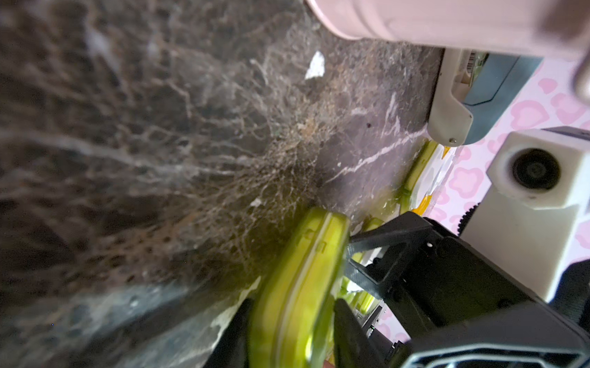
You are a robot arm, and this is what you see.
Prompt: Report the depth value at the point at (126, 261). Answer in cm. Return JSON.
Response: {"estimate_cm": 6}

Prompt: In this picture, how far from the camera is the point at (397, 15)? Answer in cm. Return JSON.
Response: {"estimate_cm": 6}

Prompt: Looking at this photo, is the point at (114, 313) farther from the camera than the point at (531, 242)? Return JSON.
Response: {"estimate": false}

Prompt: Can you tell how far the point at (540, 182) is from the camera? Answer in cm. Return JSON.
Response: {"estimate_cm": 12}

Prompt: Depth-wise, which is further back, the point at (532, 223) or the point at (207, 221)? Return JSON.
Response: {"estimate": "point at (532, 223)"}

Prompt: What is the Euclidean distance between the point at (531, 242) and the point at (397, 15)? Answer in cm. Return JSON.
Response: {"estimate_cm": 15}

